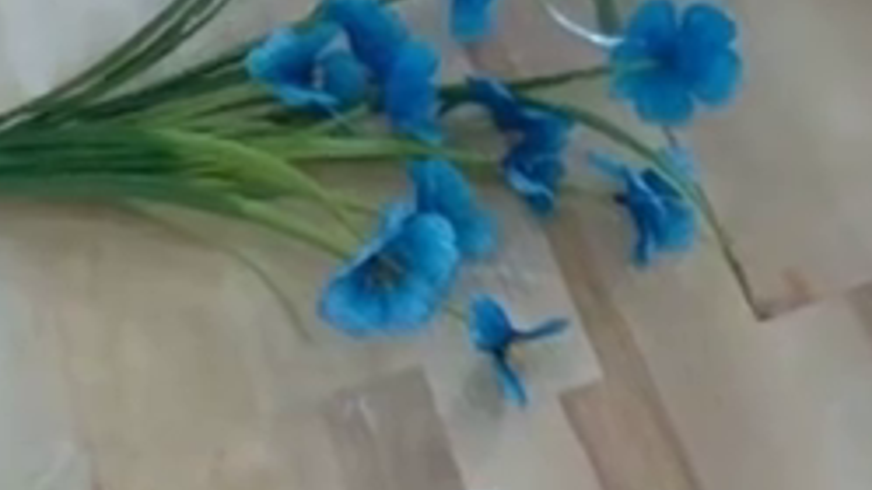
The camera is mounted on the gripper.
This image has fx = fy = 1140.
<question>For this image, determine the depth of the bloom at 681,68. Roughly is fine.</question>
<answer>13 in, roughly.</answer>
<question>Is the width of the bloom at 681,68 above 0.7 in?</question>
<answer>Yes</answer>
